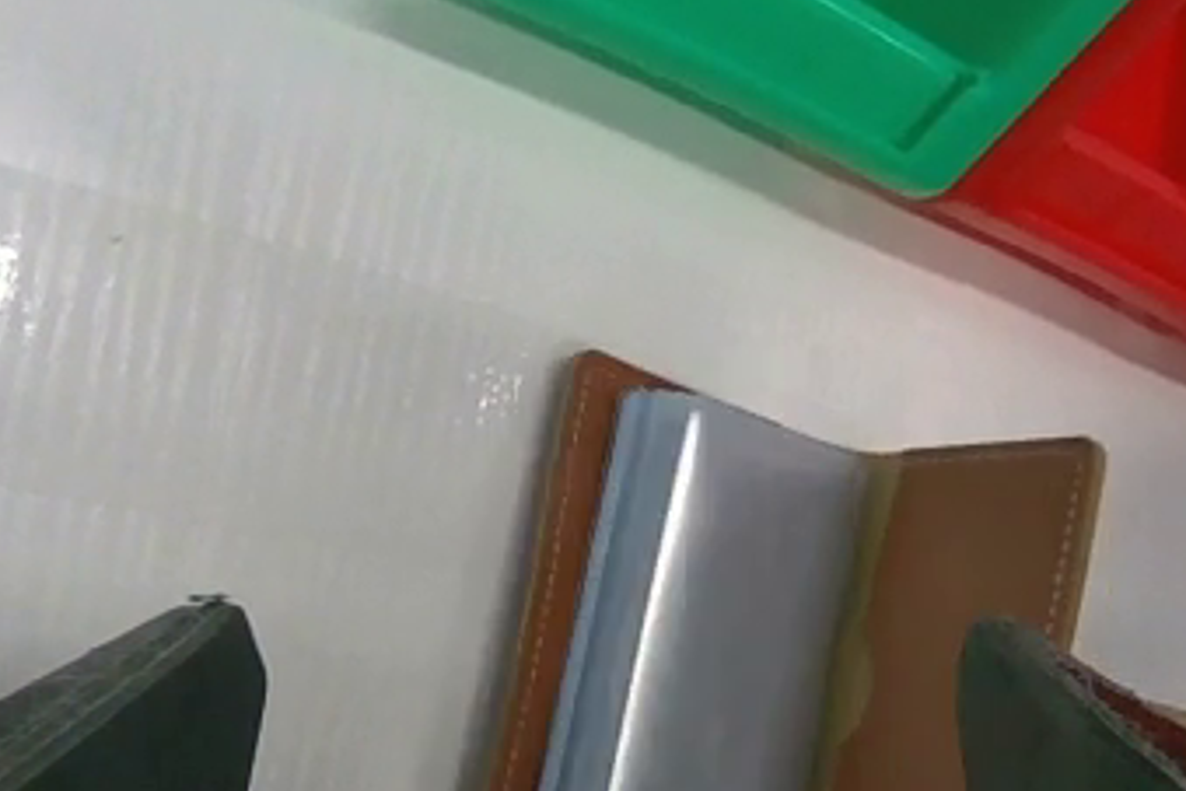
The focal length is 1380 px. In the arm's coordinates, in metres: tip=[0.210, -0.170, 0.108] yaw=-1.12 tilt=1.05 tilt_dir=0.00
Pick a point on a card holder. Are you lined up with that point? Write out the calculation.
Card holder: at (974, 537)
Spot straight below the gripper: (263, 566)
Gap right in the image ≈ 0.121 m
Gap up in the image ≈ 0.005 m
Image right, in the arm's axes = (cos(yaw), sin(yaw)) = (cos(-1.12), sin(-1.12)) = (0.436, -0.900)
Image up, in the arm's axes = (-sin(yaw), cos(yaw)) = (0.900, 0.436)
Move = gap right * image right + gap up * image up = 0.121 * (0.436, -0.900) + 0.005 * (0.900, 0.436) = (0.057, -0.107) m
Goal = tip + move = (0.210, -0.170) + (0.057, -0.107) = (0.267, -0.277) m
Length of the move = sqrt(0.057^2 + (-0.107)^2) = 0.121 m
Lined up (within 0.02 m)? 0.121 >= 0.02, so no
